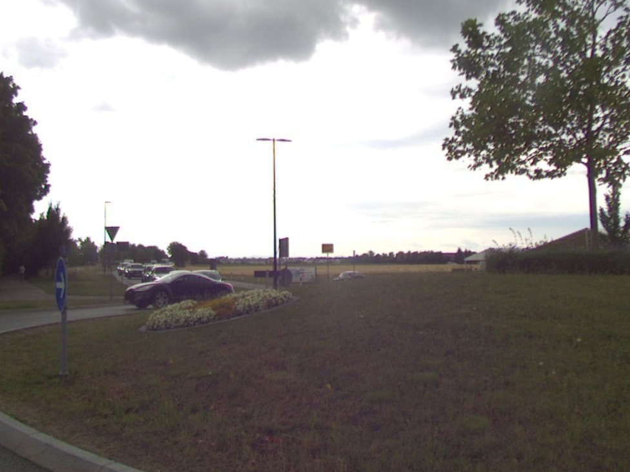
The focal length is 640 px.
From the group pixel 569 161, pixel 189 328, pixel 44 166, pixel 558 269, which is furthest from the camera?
pixel 44 166

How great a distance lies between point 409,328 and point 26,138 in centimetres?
4049

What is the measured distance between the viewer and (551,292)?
8.54 m

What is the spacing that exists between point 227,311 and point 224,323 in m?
0.36

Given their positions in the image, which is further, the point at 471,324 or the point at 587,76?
the point at 587,76

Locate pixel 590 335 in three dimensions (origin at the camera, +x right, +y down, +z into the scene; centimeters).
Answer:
(263, 93, 631)

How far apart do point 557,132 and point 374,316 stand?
6.66m

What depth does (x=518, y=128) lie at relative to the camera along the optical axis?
1311 cm

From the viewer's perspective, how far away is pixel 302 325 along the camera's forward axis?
800cm

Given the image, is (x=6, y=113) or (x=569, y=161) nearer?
(x=569, y=161)

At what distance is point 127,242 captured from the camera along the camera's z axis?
41011mm

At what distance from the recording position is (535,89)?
13065 millimetres

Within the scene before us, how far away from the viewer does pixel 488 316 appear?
24.2 ft

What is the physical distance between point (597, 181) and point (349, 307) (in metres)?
7.42

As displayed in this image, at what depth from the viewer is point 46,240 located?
198ft

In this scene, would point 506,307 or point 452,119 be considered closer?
point 506,307

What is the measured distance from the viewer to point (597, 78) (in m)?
12.6

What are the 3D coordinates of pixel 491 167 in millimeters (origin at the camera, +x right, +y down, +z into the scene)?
(4065, -1535, 15118)

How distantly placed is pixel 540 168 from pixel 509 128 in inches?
59.4

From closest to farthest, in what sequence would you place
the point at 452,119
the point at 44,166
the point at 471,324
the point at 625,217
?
the point at 471,324, the point at 452,119, the point at 625,217, the point at 44,166

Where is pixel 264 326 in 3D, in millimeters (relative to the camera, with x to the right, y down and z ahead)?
(-652, 1139, 8222)

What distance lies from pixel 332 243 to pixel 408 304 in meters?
37.5

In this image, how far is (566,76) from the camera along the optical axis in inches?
462
